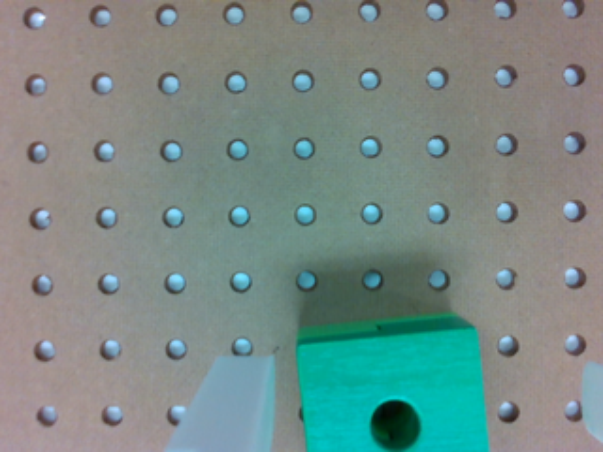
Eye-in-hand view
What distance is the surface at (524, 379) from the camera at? It's roughly 215 mm from the lens.
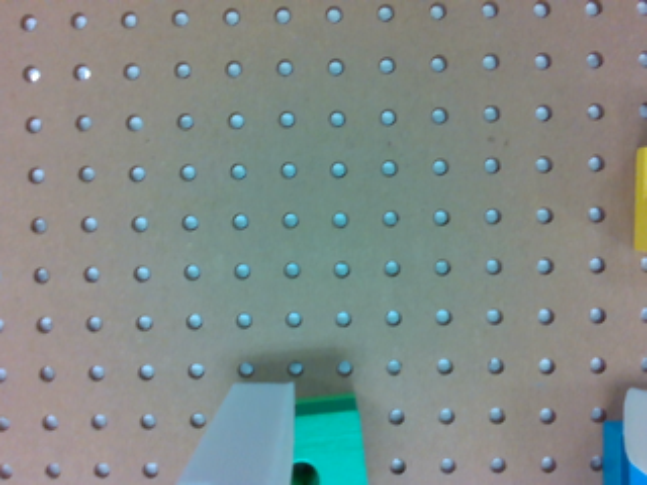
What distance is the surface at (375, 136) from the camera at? It's roughly 304 mm from the lens.
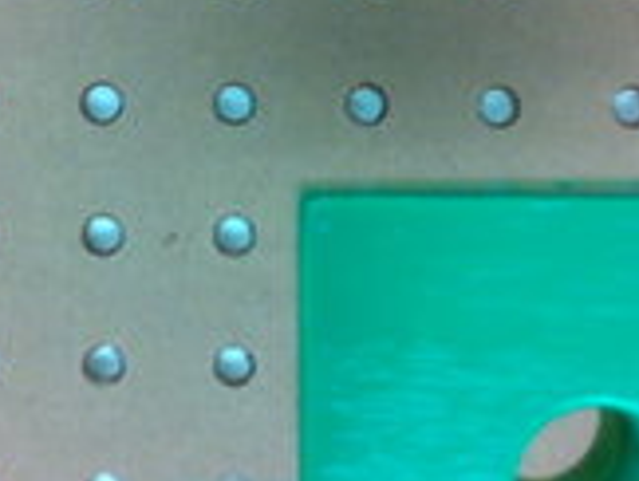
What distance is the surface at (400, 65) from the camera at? It's roughly 223 mm from the lens.
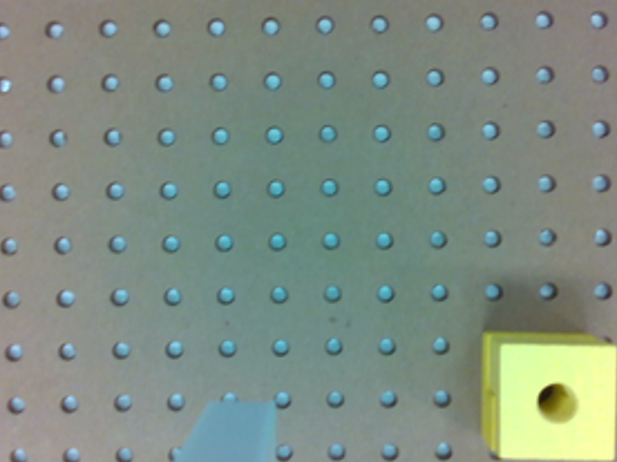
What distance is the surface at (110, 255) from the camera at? It's roughly 389 mm from the lens.
